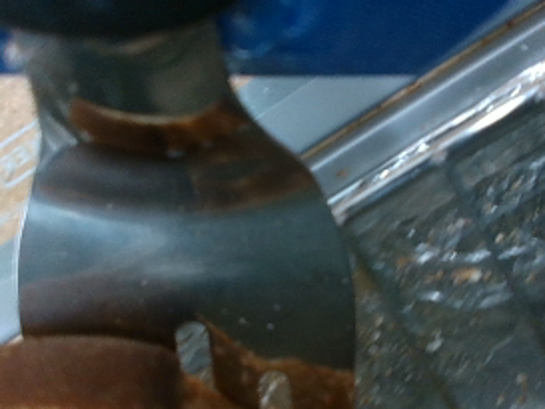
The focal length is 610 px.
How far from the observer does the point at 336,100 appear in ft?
0.501

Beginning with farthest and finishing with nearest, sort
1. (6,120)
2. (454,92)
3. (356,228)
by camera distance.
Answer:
(6,120), (356,228), (454,92)

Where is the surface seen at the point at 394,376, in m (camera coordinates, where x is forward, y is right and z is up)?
(0.172, 0.034, -0.049)

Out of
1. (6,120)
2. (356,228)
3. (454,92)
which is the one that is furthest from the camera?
(6,120)

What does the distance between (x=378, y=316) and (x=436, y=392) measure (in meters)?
0.029

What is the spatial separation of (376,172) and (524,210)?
44 millimetres

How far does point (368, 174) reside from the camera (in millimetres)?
144

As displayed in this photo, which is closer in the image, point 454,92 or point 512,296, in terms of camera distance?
point 454,92

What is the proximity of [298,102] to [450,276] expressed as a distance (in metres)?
0.062

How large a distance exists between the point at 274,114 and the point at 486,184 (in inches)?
2.23

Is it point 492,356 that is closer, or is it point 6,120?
point 492,356

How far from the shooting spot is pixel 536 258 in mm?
162

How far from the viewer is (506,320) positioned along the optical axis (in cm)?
16.7

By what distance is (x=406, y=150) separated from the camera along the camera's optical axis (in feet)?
0.470

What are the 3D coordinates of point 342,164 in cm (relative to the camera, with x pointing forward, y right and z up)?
(14.5, 1.7, 1.0)

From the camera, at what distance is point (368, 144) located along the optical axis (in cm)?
14.4

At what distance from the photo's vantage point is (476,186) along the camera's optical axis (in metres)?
0.155

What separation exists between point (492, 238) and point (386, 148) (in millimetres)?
43

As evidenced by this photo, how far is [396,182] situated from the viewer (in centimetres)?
15.2

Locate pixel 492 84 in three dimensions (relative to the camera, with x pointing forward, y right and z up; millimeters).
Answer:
(138, 50, 27)

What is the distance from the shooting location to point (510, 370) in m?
0.171

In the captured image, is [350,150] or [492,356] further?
[492,356]

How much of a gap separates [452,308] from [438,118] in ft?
0.182
